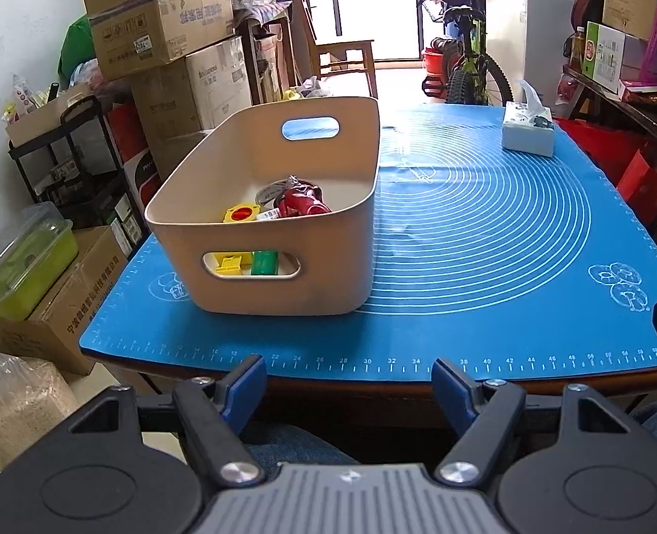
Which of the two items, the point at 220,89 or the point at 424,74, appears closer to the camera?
the point at 220,89

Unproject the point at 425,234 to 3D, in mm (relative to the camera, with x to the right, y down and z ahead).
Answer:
(107, -36, 406)

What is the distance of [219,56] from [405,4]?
7.910ft

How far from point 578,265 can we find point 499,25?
1801 mm

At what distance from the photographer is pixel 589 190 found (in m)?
0.440

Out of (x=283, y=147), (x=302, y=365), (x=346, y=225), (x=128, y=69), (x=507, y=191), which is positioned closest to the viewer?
(x=346, y=225)

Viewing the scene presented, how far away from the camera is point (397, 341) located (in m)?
0.302

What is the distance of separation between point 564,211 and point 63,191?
132.0cm

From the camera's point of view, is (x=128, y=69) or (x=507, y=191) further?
(x=128, y=69)

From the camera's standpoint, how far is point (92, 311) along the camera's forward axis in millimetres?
892

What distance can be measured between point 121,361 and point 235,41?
1.245m

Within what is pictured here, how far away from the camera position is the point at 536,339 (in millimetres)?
279

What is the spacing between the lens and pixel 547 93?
51.63 inches

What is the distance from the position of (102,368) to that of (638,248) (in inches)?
45.99

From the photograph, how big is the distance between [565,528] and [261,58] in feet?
5.948

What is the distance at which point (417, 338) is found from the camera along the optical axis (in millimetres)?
301

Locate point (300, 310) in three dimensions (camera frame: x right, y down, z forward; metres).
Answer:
(-0.024, 0.038, 0.321)

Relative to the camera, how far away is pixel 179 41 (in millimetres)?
862

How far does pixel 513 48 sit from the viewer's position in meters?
1.383

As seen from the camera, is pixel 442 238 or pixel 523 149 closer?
pixel 442 238

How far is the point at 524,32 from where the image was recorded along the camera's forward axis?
120.1cm

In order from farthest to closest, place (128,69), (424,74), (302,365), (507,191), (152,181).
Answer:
(424,74) → (152,181) → (128,69) → (507,191) → (302,365)

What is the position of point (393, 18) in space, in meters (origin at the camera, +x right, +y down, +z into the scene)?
(0.531, -2.167, 2.709)
